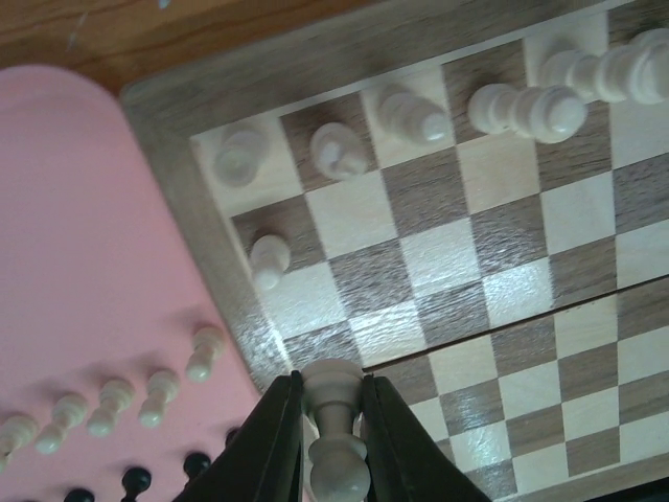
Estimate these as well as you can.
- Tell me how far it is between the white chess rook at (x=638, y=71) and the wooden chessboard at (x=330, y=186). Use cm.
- About 9.9 cm, straight-line.
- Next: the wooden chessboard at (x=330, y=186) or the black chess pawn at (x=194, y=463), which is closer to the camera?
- The nearer one is the wooden chessboard.
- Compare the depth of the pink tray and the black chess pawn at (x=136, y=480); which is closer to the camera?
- The pink tray is the nearer one.
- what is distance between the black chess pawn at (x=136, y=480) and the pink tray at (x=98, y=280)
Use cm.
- Around 12.1 cm, point to point.
